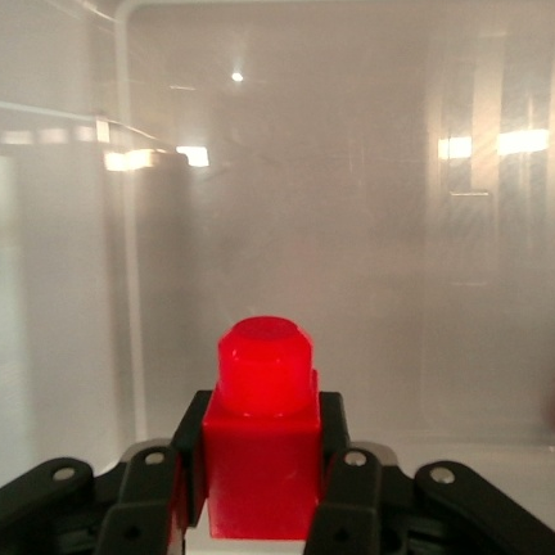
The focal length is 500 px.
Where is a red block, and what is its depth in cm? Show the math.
Position in the image: (261, 423)
Edge pixels: (203, 427), (320, 427)
Apparent size = 320 - 203 = 117 px
True size ≈ 3.0 cm
Distance from the camera = focal length × true size / apparent size = 500 × 3.0 / 117 = 12.8 cm
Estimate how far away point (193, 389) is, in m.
0.271
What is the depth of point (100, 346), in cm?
27.2
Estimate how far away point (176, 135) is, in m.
0.252
